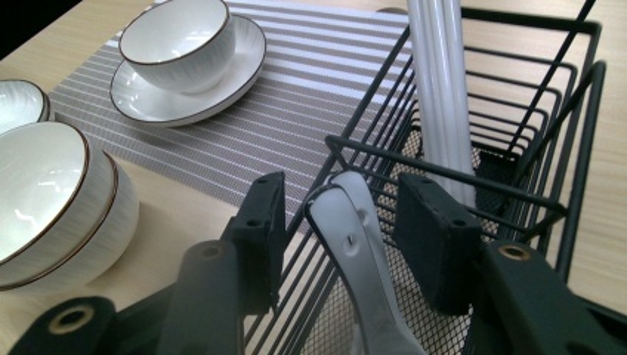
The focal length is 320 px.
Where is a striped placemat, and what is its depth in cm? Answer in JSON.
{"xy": [330, 43], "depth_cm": 38.5}
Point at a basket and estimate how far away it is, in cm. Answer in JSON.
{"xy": [534, 110], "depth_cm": 19.3}
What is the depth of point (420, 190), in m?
0.091
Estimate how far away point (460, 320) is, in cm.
20.3
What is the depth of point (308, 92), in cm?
34.4
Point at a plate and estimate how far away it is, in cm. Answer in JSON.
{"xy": [160, 107], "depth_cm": 36.3}
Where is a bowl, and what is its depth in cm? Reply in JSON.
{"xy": [176, 40], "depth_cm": 36.2}
